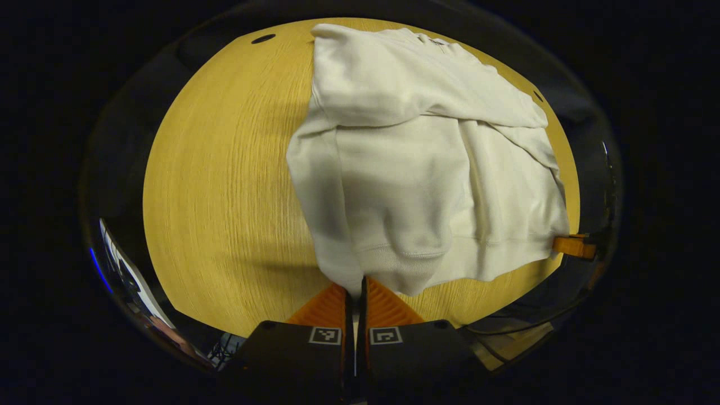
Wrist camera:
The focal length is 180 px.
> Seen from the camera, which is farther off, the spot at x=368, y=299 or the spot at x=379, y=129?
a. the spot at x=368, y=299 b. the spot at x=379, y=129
b.
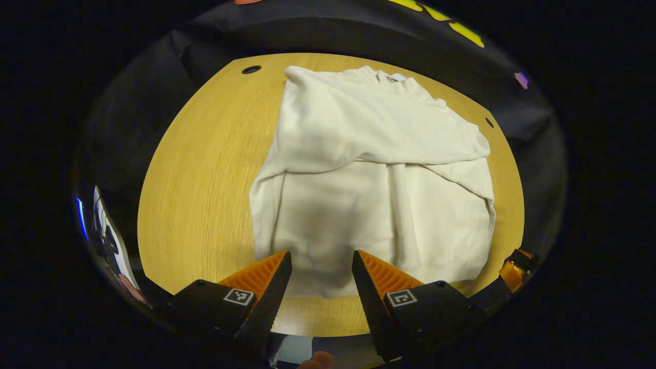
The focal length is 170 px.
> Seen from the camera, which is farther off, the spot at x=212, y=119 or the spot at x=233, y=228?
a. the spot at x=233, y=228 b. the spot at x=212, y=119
b.
